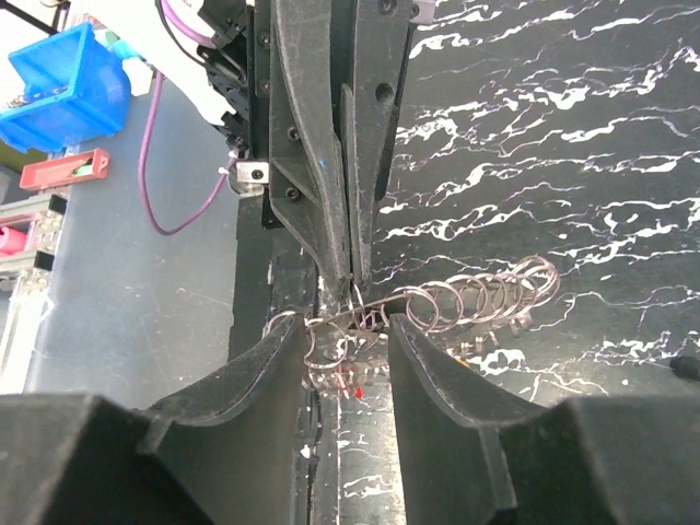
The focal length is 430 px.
The spot at 31,137 is how far from the camera (millimeters)? -> Somewhere near 798 millimeters.
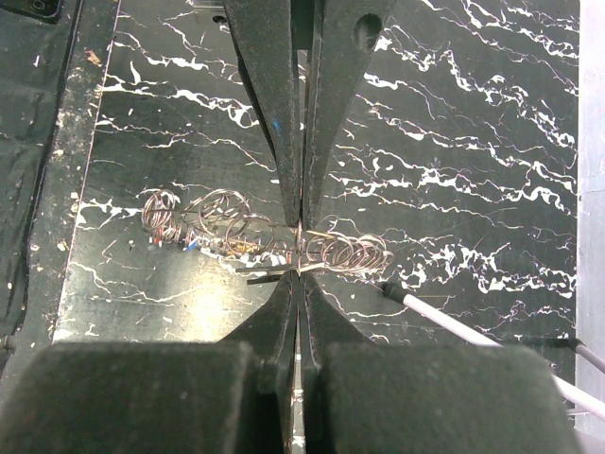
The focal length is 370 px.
The spot at 324,121 is how far from the camera (millimeters)? -> Somewhere near 120 millimeters.
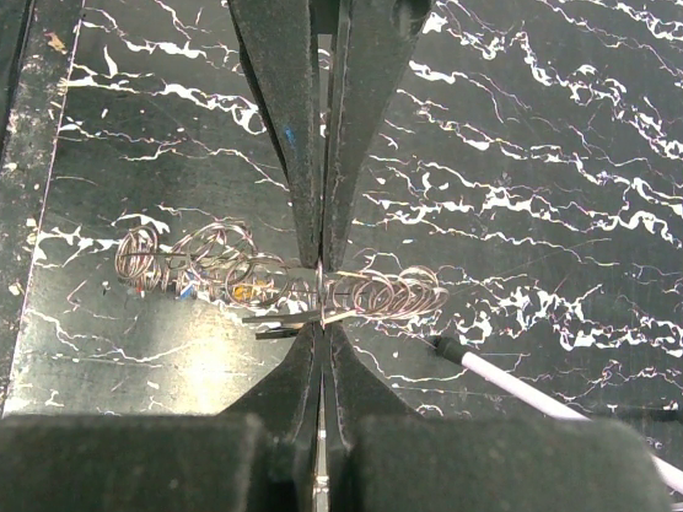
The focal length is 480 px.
The spot at 291,457 is how far from the camera (millimeters)? -> Somewhere near 43 millimeters.
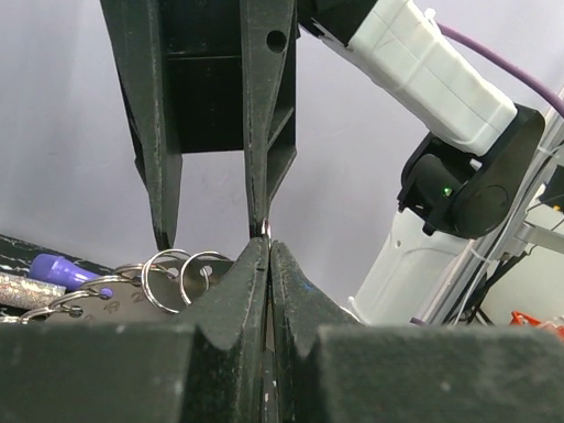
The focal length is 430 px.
The spot at 158,229 is how far from the camera (millimeters)? -> Somewhere near 159 millimeters.
